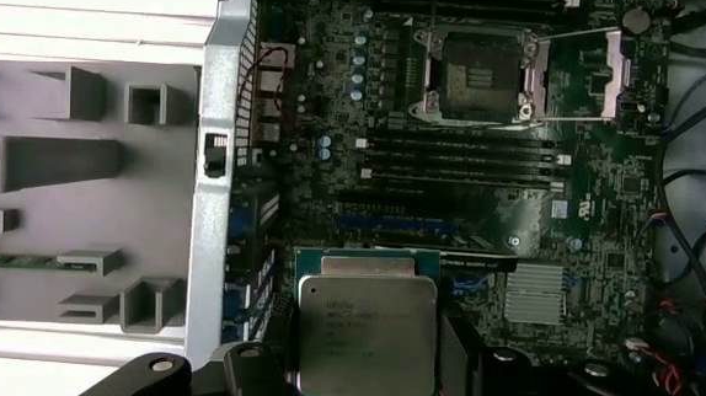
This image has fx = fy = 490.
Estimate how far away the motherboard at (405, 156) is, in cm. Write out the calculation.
Actual size ~ 29.3 cm
Endpoints: (266, 150), (650, 169)
Apparent size = sqrt((650 - 266)**2 + (169 - 150)**2) = 384 px
Depth = focal length * actual size / apparent size = 490 * 29.3 / 384 = 37.4 cm
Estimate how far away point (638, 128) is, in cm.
36.8
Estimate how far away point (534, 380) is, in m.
0.101
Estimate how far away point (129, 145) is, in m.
0.386
